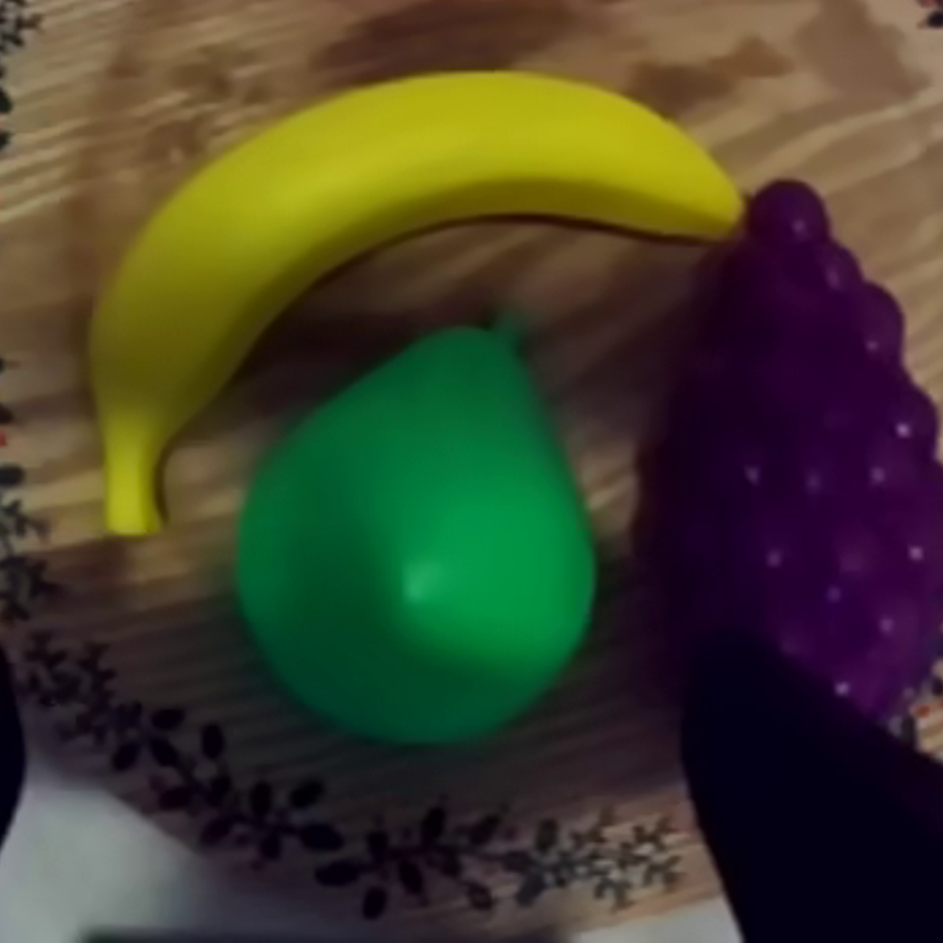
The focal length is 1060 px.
Question: Would a 13 cm slot accommodate the pear seen at (411, 528) widthwise?
Answer: yes

Question: Checking: how far is the banana seen at (417, 153) from the pear seen at (411, 528) in cm?
Answer: approx. 7.5 cm

